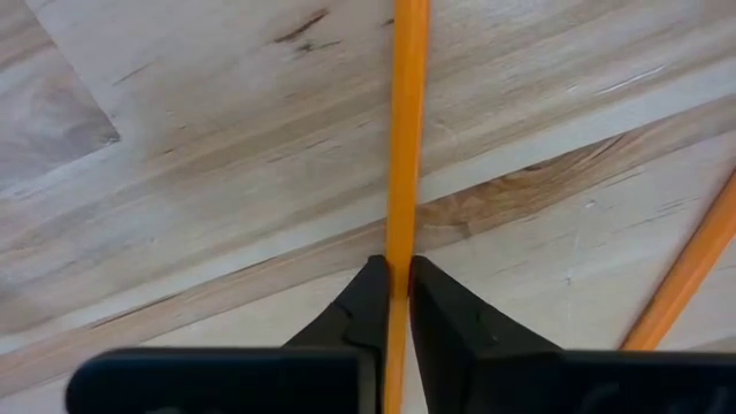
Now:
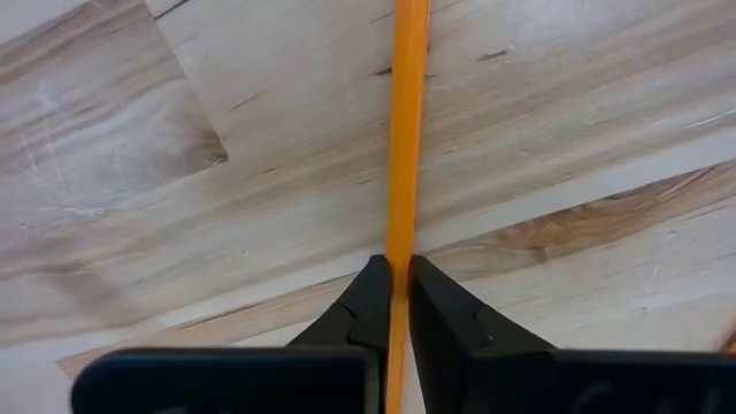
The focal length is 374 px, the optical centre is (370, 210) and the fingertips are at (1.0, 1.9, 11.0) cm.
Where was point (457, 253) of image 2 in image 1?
[381, 231]
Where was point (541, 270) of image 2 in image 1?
[465, 246]
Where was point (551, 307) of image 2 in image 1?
[478, 282]
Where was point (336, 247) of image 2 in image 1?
[253, 231]
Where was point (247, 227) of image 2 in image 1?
[152, 213]
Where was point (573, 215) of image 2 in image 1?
[493, 188]
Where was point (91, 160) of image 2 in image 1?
out of view
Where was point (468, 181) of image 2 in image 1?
[384, 155]
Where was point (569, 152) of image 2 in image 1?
[484, 122]
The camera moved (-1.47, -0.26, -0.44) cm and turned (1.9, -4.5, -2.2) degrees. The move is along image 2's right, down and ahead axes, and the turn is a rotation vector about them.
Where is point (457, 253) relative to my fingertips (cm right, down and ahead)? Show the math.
In image 1: (381, 231)
Lens distortion: small
Without the rotation = (381, 231) rotated by (-1.9, 4.5, 2.2) degrees = (410, 245)
Disparity in x = 410 - 457 = -47 px
Pixels from centre = 410 - 370 = 40 px
Depth = (focal length * move right - pixels from centre * move ahead) / disparity = (374 * (-1.47) - 40 * (-0.44)) / (-47) = (-549.78 - (-17.6)) / (-47) = -532.18 / (-47) = 11.3 cm
Right of the camera = (x - centre x) * depth / focal length = (457 - 370) * 11.3 / 374 = 2.6 cm
Down from the camera = (y - centre y) * depth / focal length = (253 - 210) * 11.3 / 374 = 1.3 cm
Offset = (right, down, depth) - fingertips = (2.6, 1.3, 11.3) - (1.0, 1.9, 11.0) = (1.6, -0.6, 0.3) cm
Between the fingers? maybe
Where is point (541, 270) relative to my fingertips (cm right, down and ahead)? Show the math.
In image 1: (465, 246)
Lens distortion: small
Without the rotation = (465, 246) rotated by (-1.9, 4.5, 2.2) degrees = (496, 264)
Disparity in x = 496 - 541 = -45 px
Pixels from centre = 496 - 370 = 126 px
Depth = (focal length * move right - pixels from centre * move ahead) / disparity = (374 * (-1.47) - 126 * (-0.44)) / (-45) = (-549.78 - (-55.44)) / (-45) = -494.34 / (-45) = 11.0 cm
Right of the camera = (x - centre x) * depth / focal length = (541 - 370) * 11.0 / 374 = 5.0 cm
Down from the camera = (y - centre y) * depth / focal length = (270 - 210) * 11.0 / 374 = 1.8 cm
Offset = (right, down, depth) - fingertips = (5.0, 1.8, 11.0) - (1.0, 1.9, 11.0) = (4.0, -0.1, 0.0) cm
Between the fingers? maybe
